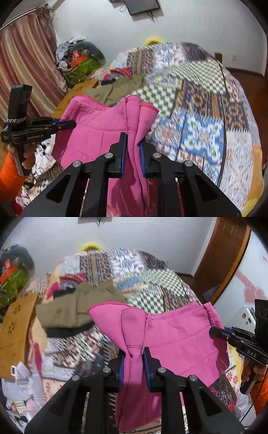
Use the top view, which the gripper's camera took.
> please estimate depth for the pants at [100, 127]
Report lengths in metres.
0.164
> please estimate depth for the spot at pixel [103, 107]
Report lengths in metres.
0.198
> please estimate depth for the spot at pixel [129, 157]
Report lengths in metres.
0.106
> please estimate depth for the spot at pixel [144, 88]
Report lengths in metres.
0.328
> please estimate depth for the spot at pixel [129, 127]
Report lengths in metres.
0.127
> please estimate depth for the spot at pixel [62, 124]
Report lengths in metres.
0.175
